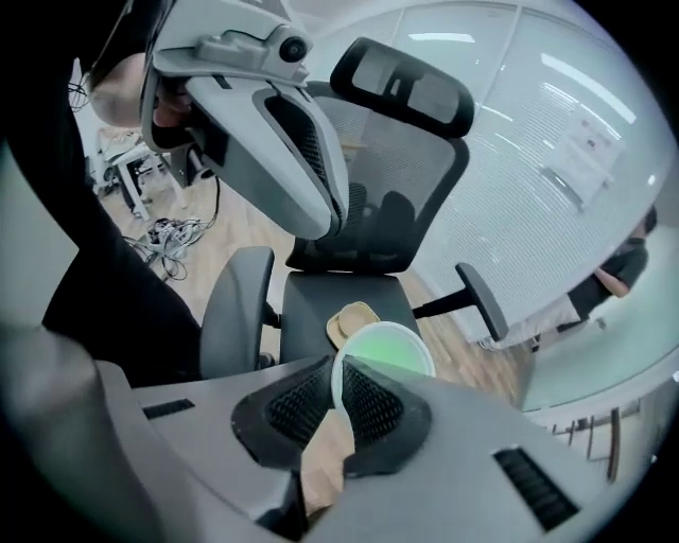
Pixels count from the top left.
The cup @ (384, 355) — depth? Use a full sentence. Seen from the camera, the cup @ (384, 355) lies at a depth of 115 mm.
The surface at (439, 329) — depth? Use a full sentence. Seen from the camera, the surface at (439, 329) lies at a depth of 1145 mm.
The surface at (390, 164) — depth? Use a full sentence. Seen from the camera, the surface at (390, 164) lies at a depth of 368 mm.
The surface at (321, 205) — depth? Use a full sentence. Seen from the camera, the surface at (321, 205) lies at a depth of 71 mm.
